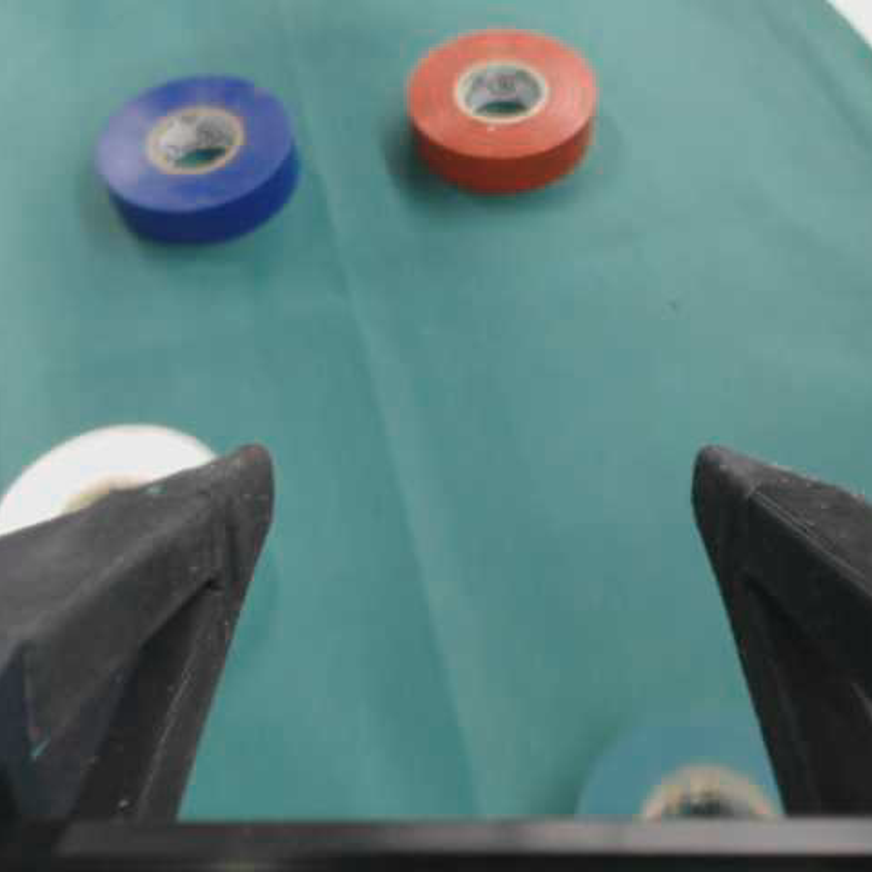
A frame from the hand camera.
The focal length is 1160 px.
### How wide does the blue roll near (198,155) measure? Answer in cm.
approx. 7.1 centimetres

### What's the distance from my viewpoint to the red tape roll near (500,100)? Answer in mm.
approx. 462 millimetres

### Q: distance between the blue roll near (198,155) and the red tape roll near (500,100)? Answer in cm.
approx. 12.1 centimetres

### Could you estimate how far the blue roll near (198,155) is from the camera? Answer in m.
approx. 0.451 metres

